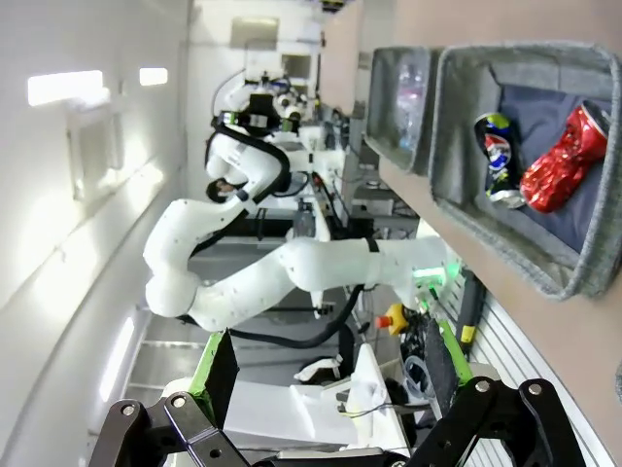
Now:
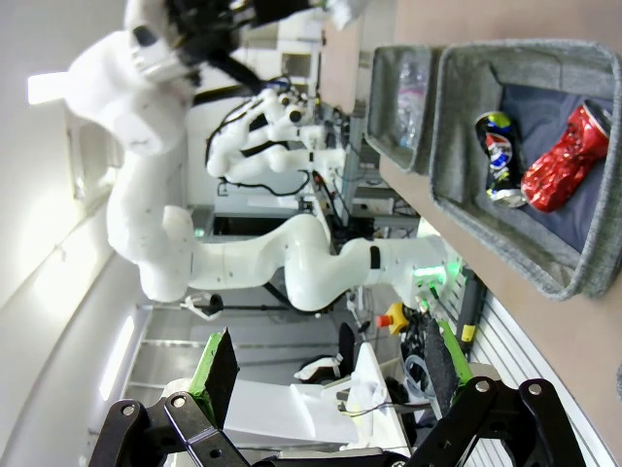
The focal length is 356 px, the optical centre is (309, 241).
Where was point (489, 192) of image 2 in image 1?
[488, 193]
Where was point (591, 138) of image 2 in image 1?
[589, 139]
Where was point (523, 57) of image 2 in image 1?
[521, 59]
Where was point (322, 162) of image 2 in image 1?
[321, 164]
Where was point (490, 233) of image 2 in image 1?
[489, 233]
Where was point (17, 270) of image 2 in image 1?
[16, 271]
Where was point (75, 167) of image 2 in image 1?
[75, 169]
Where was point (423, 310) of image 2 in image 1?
[422, 311]
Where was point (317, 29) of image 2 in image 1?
[316, 31]
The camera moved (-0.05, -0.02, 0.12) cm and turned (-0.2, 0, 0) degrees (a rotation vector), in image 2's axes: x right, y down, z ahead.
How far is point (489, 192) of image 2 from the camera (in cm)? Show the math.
Match in image 1: (488, 193)
Lens distortion: too large to triangulate
Depth ≈ 38.6 cm
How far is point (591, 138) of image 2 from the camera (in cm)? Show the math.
Match in image 1: (589, 139)
Lens distortion: too large to triangulate
Depth ≈ 22.5 cm
